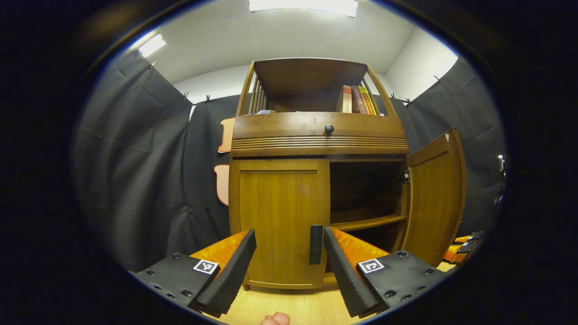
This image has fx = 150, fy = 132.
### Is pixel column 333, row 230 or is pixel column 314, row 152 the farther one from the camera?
pixel column 314, row 152

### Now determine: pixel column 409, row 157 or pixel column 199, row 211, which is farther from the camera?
pixel column 199, row 211

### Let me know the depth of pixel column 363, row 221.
38.6 centimetres

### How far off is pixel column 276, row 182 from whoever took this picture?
37.9 centimetres

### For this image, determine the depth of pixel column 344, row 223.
41.5 centimetres

